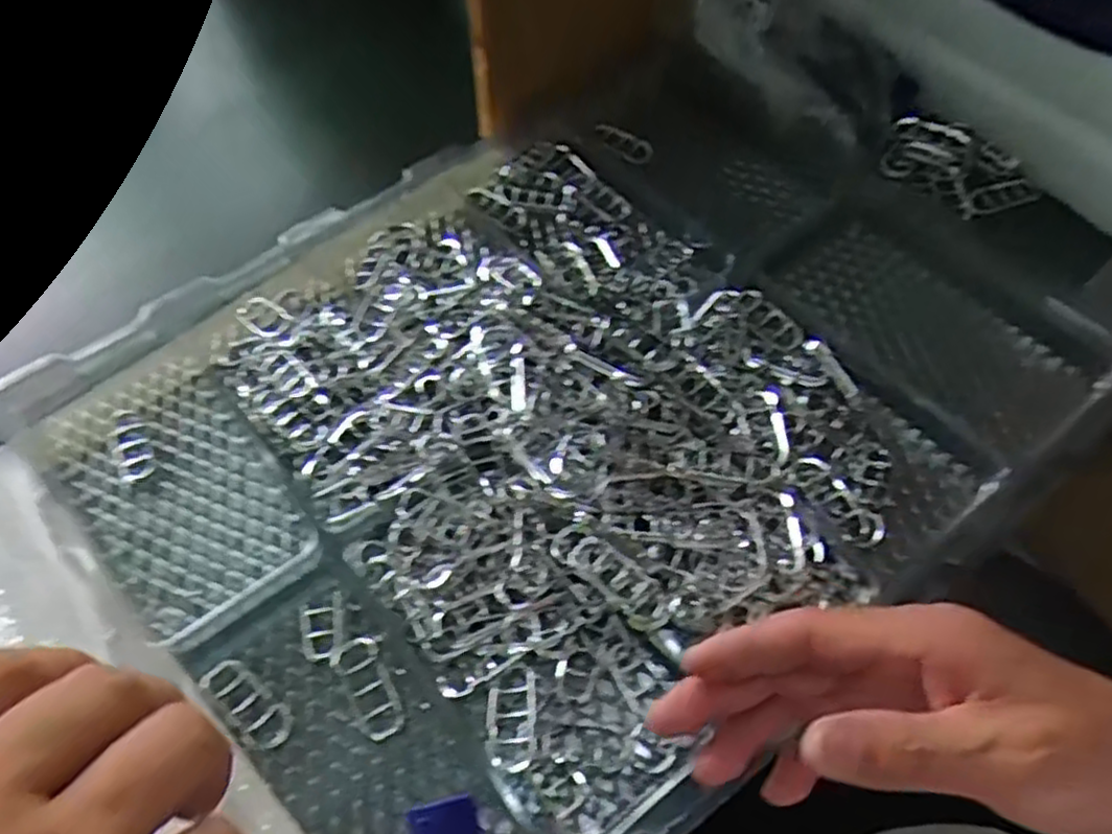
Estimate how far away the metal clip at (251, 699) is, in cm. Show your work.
Endpoints: (210, 669), (283, 744)
Real size ≈ 5.3 cm
Size in pixels = √((283 − 210)² + (744 − 669)²) = 105 px
Focal length ≈ 760 px
Depth = focal length × real size / size in pixels = 760 × 5.3 / 105 = 38.4 cm
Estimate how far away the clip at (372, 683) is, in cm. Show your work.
Endpoints: (347, 641), (392, 737)
Real size ≈ 5.3 cm
Size in pixels = √((392 − 347)² + (737 − 641)²) = 106 px
Depth = focal length × real size / size in pixels = 760 × 5.3 / 106 = 38.0 cm
